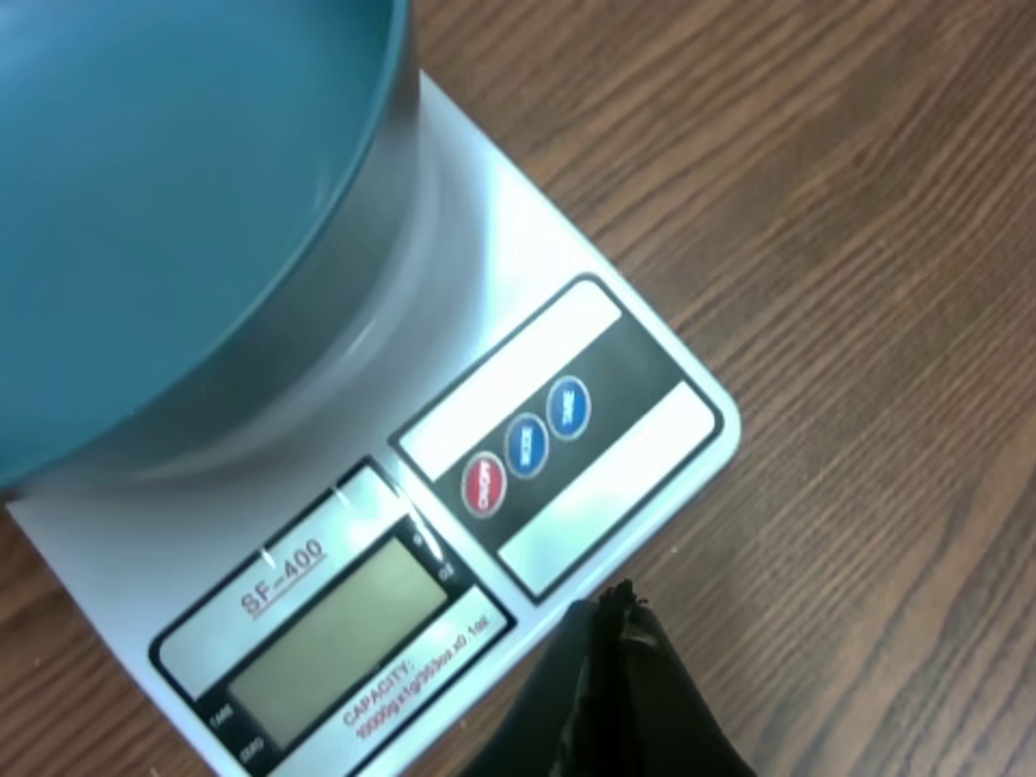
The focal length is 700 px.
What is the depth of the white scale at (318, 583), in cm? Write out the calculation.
Real span ≈ 15.2 cm
Edges: (142, 689), (596, 251)
Apparent span = √((596 − 142)² + (689 − 251)²) = 631 px
Distance = focal length × real span / apparent span = 700 × 15.2 / 631 = 16.9 cm
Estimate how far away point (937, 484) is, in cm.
19.7
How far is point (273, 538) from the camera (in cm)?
16.9
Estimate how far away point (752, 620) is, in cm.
18.7
